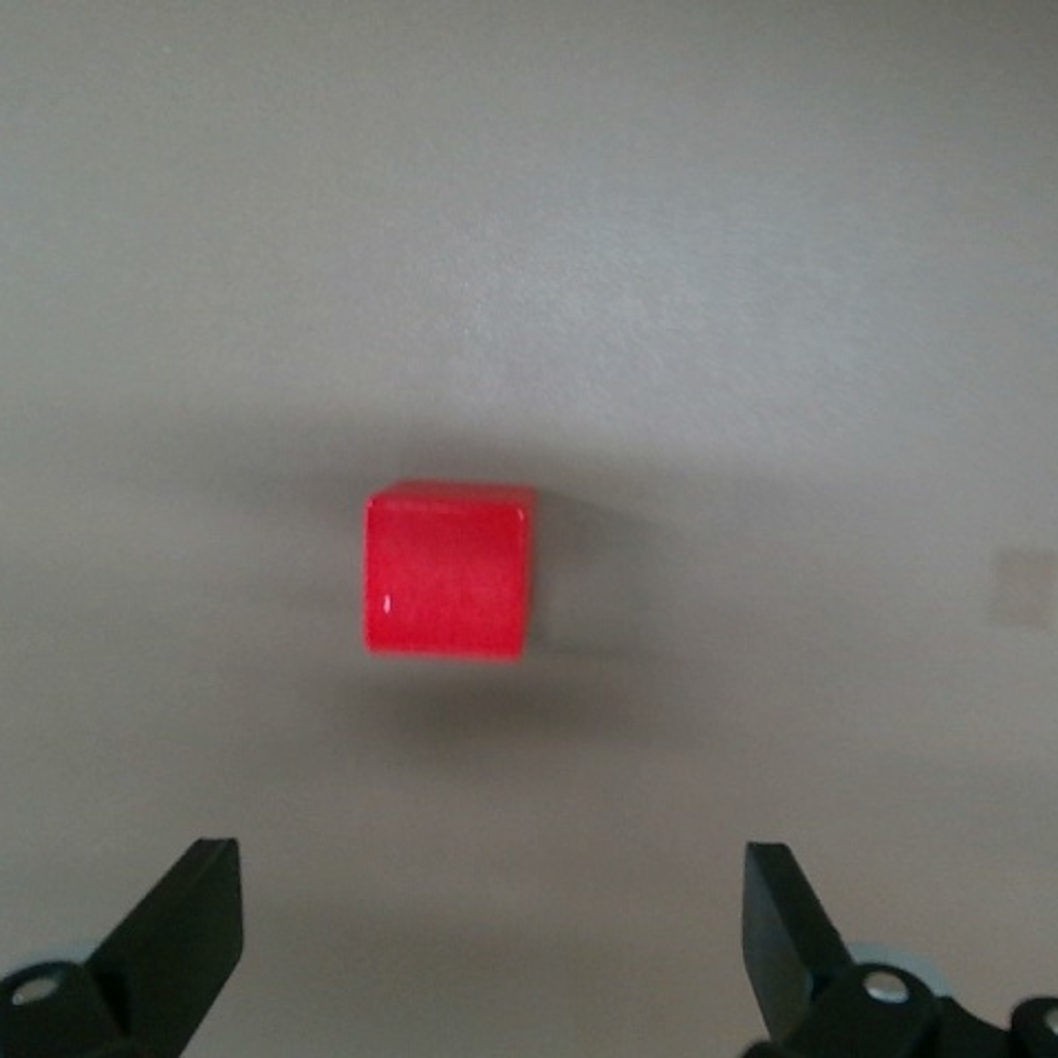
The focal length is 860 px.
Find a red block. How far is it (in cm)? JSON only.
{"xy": [446, 541], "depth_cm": 26.2}
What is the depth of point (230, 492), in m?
0.31
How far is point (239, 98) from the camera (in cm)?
28.8
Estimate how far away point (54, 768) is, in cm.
33.2
